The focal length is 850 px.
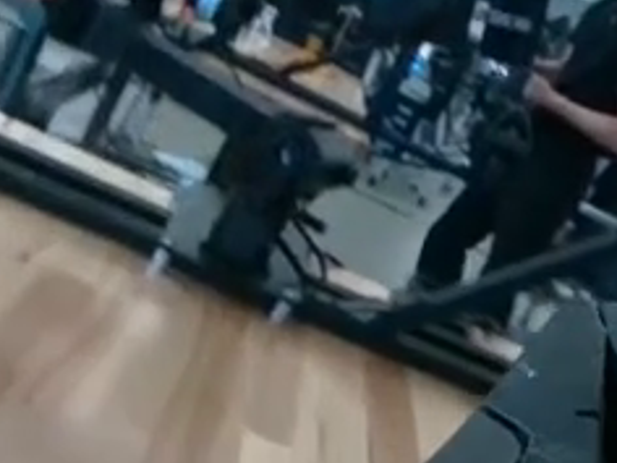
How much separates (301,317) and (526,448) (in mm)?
728

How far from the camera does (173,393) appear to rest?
23.34 inches

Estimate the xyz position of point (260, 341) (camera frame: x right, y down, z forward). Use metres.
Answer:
(-0.035, 0.088, 0.717)

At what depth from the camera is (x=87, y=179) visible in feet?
2.749

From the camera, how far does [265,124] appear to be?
74.3cm

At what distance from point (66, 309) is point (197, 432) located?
140 mm

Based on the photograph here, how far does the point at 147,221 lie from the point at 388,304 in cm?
22.7

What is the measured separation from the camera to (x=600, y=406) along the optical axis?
7.7 cm

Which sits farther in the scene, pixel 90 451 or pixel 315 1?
pixel 315 1

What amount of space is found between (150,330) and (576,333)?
592 millimetres

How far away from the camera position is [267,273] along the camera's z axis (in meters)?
0.787

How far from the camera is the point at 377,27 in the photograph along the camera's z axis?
606mm

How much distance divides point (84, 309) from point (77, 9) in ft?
1.022

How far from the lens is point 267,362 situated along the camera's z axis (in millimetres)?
689

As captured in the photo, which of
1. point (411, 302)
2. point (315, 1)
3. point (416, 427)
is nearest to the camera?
point (315, 1)

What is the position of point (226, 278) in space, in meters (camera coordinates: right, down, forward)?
(-0.067, 0.040, 0.777)

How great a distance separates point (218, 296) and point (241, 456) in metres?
0.226

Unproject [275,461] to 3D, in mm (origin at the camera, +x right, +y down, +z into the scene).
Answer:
(-18, 147, 568)

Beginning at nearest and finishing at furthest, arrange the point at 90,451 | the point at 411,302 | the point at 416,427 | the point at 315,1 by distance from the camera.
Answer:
the point at 90,451 < the point at 315,1 < the point at 416,427 < the point at 411,302

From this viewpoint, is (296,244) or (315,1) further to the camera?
(296,244)

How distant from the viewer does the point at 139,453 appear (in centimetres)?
52.0

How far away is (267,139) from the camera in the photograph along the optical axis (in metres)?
0.741
